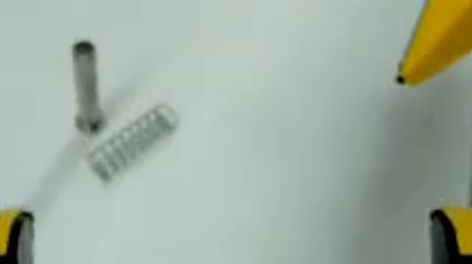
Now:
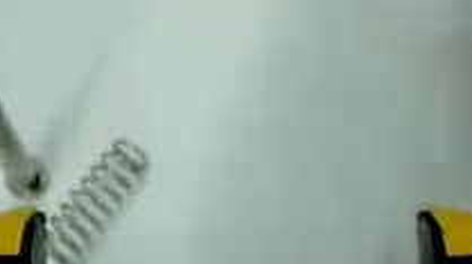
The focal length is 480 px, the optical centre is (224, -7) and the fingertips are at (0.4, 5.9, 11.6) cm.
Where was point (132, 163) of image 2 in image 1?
[165, 123]
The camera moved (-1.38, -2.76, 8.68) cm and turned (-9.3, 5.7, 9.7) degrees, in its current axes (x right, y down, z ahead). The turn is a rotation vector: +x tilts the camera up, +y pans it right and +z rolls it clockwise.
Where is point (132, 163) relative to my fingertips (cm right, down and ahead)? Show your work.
In image 1: (165, 123)
Lens distortion: large, but it mostly cancels out here
Without the rotation = (165, 123) rotated by (9.3, -5.7, -9.7) degrees = (135, 56)
Parallax in y = 56 − 163 = -107 px
Pixels from centre = 56 − (-7) = 63 px
Depth = (focal length × move down − pixels from centre × move ahead) ÷ parallax = (480 × (-2.76) − 63 × 8.68) ÷ (-107) = (-1324.8 − 546.84) ÷ (-107) = -1871.64 ÷ (-107) = 17.5 cm
Right of the camera ≈ -3.6 cm
Down from the camera ≈ 6.6 cm
Offset = (right, down, depth) − fingertips = (-3.6, 6.6, 17.5) − (0.4, 5.9, 11.6) = (-4.0, 0.7, 5.9) cm
Would the fingertips close on that exact spot? no
